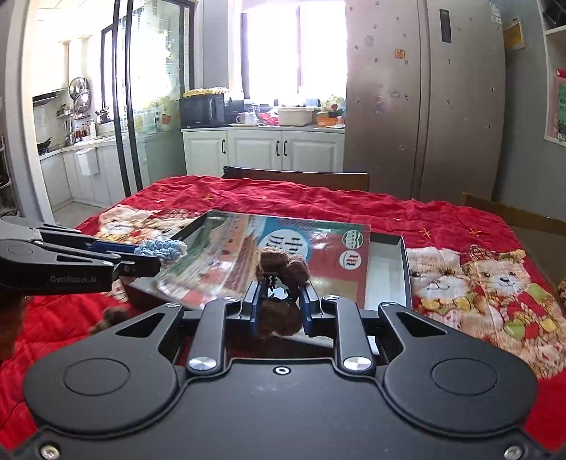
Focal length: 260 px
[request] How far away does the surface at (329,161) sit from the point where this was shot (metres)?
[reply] 1.73
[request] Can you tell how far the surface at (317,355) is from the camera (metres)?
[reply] 0.20
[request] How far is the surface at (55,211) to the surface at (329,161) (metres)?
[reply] 3.43
